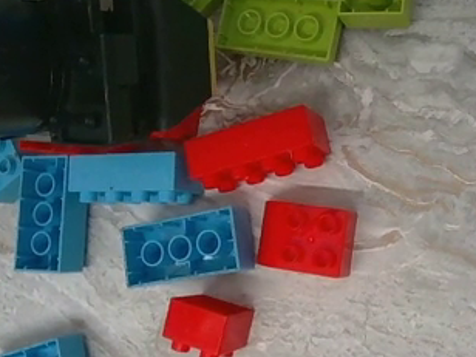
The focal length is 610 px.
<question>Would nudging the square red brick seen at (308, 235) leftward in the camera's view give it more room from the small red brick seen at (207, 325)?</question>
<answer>no</answer>
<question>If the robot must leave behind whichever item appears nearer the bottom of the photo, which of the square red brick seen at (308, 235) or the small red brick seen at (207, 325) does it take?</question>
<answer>the square red brick</answer>
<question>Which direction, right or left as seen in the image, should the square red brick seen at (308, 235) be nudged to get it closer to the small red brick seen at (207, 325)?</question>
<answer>left</answer>
